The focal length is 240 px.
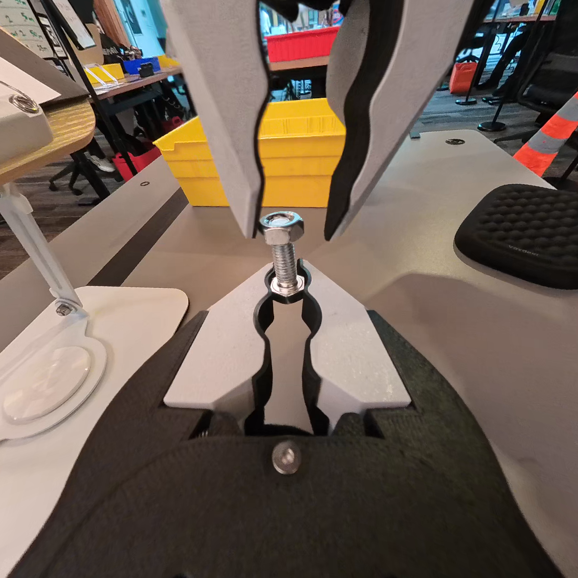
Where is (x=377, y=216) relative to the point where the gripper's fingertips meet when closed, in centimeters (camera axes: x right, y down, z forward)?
(12.5, -8.8, 19.3)

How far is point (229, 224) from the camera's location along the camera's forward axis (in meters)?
0.37

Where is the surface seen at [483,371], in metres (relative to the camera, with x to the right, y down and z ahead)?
(0.149, 0.063, 0.186)

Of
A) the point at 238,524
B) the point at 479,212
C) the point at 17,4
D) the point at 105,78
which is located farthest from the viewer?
the point at 105,78

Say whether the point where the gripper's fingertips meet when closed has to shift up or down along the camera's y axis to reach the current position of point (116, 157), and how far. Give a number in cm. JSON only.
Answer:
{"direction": "up", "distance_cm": 115.3}

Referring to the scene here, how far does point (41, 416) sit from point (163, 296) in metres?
0.13

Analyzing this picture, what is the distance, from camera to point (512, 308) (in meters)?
0.22

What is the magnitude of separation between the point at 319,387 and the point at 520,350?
218 millimetres

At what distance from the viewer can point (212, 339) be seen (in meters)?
0.08

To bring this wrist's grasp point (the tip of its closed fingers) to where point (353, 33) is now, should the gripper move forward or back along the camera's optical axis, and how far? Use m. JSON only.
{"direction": "back", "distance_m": 0.067}

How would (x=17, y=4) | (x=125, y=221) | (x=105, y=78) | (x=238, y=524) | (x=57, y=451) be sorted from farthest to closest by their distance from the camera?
(x=105, y=78)
(x=17, y=4)
(x=125, y=221)
(x=57, y=451)
(x=238, y=524)

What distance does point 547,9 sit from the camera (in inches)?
81.13

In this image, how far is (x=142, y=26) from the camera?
4966 mm

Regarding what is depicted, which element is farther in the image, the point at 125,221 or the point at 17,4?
the point at 17,4

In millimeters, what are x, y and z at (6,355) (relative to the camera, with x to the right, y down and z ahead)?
(-272, 64, 234)

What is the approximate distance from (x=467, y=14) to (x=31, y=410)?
320 mm

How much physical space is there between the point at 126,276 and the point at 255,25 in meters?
0.32

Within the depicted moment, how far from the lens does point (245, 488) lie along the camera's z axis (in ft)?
0.15

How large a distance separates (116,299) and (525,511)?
371 mm

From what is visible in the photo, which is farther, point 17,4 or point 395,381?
point 17,4

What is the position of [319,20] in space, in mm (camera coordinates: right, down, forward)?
(301, -2622, 2369)

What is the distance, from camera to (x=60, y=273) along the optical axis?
21.4 cm

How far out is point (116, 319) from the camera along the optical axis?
0.832ft

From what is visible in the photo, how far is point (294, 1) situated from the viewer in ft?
0.32

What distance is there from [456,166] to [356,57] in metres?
0.46

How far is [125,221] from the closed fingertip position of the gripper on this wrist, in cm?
38.8

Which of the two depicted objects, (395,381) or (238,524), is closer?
(238,524)
